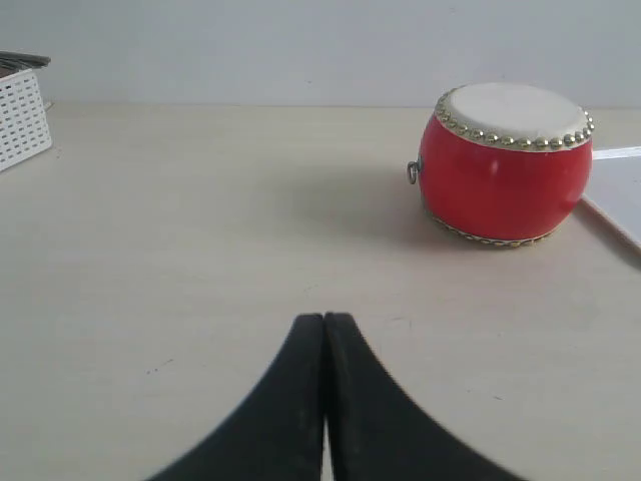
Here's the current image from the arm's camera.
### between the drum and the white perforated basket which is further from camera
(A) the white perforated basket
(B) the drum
(A)

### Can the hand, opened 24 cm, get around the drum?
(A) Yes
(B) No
(A)

